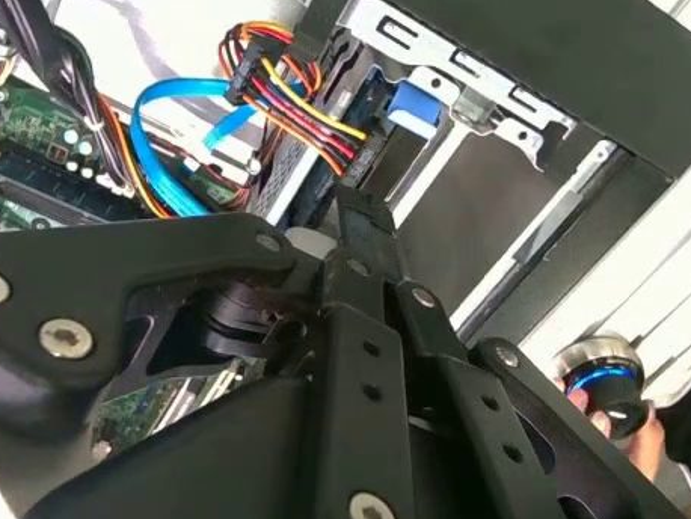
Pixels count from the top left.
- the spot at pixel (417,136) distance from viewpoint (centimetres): 21.1
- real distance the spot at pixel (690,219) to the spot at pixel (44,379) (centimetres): 45.5
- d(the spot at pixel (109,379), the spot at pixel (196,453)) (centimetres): 1.3
